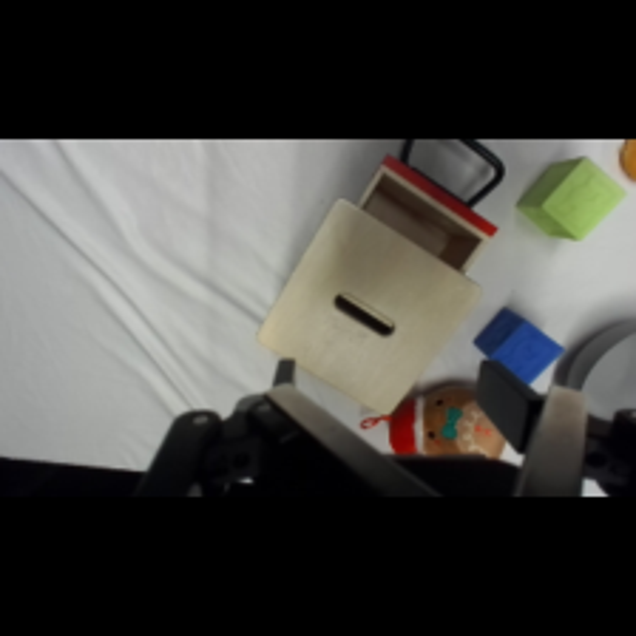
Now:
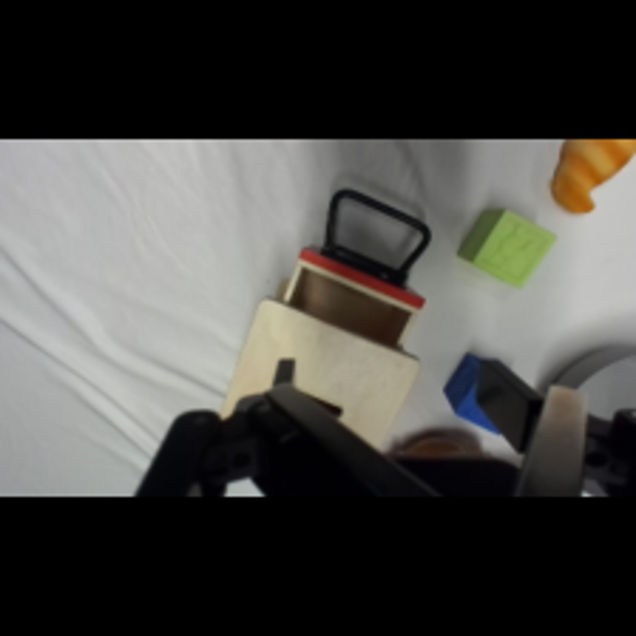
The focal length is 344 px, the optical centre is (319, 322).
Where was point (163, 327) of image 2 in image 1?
[203, 234]
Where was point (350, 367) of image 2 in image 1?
[412, 284]
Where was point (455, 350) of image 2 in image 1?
[492, 304]
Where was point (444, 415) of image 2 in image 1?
[469, 367]
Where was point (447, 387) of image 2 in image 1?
[477, 339]
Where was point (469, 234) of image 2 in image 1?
[533, 185]
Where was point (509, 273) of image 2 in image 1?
[572, 224]
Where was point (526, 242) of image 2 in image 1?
[596, 194]
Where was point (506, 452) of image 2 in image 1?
hidden
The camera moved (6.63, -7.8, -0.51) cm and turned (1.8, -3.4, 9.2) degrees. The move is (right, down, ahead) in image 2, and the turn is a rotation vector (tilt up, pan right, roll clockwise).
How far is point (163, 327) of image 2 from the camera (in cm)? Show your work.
Same point in image 1: (203, 234)
Lens distortion: small
Without the rotation = (203, 234) rotated by (-1.8, 3.4, -9.2) degrees = (215, 264)
Shift in y = 264 - 327 = -63 px
Pixels from centre = 264 - 322 = -58 px
Depth = (focal length · move down - pixels from centre · move ahead) / shift = (344 · (-7.8) - (-58) · (-0.51)) / (-63) = (-2683.2 - 29.58) / (-63) = -2712.78 / (-63) = 43.1 cm
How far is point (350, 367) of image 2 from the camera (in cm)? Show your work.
Same point in image 1: (412, 284)
Lens distortion: small
Without the rotation = (412, 284) rotated by (-1.8, 3.4, -9.2) degrees = (427, 278)
Shift in y = 278 - 367 = -89 px
Pixels from centre = 278 - 322 = -44 px
Depth = (focal length · move down - pixels from centre · move ahead) / shift = (344 · (-7.8) - (-44) · (-0.51)) / (-89) = (-2683.2 - 22.44) / (-89) = -2705.64 / (-89) = 30.4 cm
